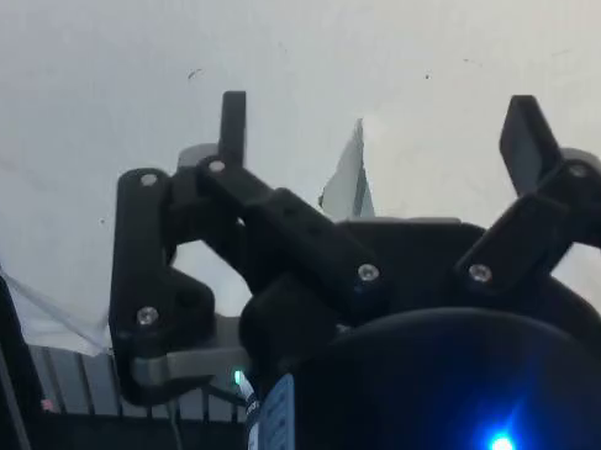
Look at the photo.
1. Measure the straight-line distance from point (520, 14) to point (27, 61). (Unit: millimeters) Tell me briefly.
My estimate is 399 millimetres.
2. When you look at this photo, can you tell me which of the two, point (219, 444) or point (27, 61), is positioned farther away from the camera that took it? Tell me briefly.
It would be point (219, 444).
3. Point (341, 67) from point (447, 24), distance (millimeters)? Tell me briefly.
About 90 millimetres, straight-line.
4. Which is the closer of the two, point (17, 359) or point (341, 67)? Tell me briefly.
Point (341, 67) is closer to the camera.
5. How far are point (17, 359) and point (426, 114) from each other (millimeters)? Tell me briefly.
roughly 610 millimetres
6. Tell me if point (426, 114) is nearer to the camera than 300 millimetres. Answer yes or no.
no
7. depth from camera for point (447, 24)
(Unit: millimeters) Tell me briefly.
The camera is 592 millimetres from point (447, 24).
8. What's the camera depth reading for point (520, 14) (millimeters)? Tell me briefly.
Depth: 585 millimetres.
